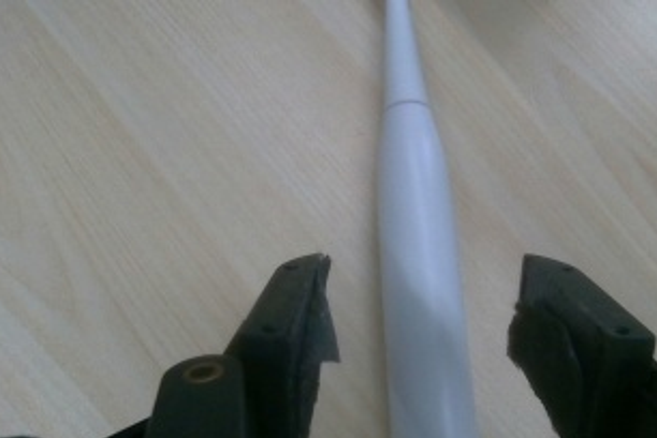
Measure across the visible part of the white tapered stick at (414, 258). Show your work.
Physical size ~ 2.4 cm
Edge pixels: (381, 261), (456, 256)
Apparent size = sqrt((456 - 381)**2 + (261 - 256)**2) = 75 px
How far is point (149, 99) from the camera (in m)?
0.16
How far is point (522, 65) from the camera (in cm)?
18.7
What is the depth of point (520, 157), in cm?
17.8
